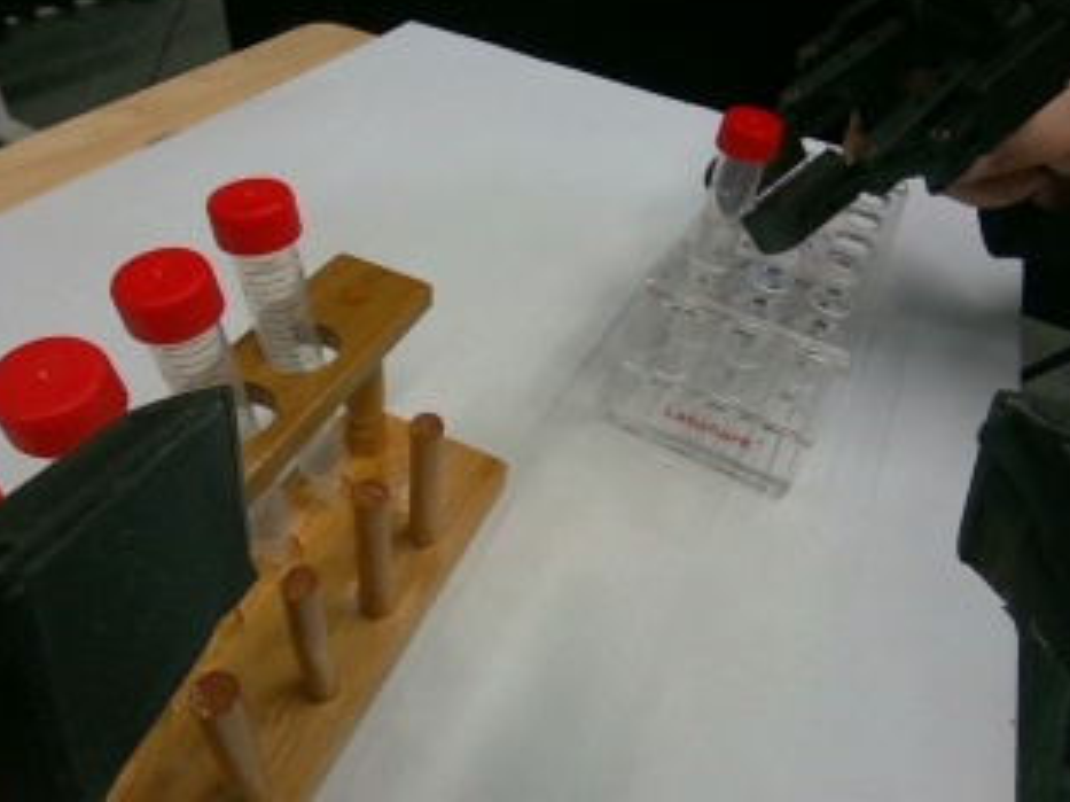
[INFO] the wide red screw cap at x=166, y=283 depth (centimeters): 15.5
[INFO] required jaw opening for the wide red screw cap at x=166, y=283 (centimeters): 2.0
